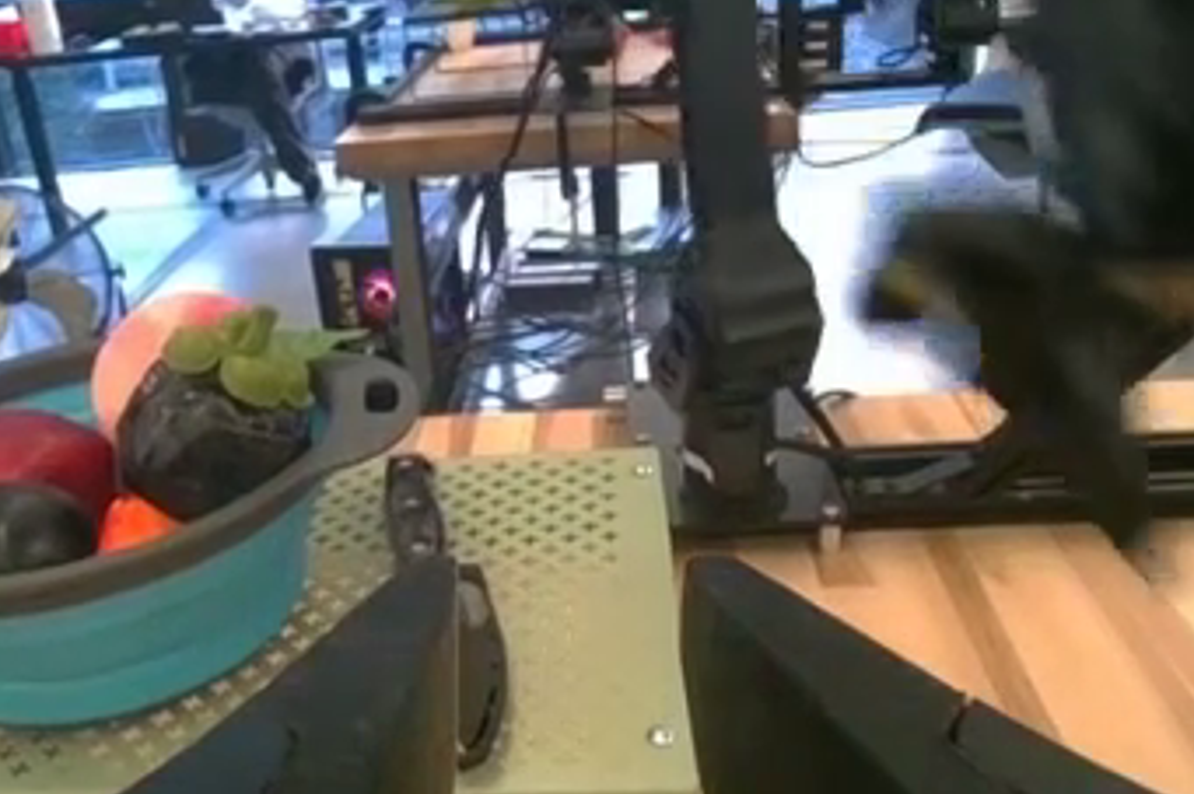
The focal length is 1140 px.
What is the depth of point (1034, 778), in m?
0.064
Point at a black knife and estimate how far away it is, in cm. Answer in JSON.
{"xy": [411, 477], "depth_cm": 48.9}
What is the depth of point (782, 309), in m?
0.628
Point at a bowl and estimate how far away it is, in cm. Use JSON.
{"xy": [61, 645], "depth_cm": 33.6}
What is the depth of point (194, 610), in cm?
35.0
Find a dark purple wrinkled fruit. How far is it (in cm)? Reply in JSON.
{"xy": [208, 445], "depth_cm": 34.3}
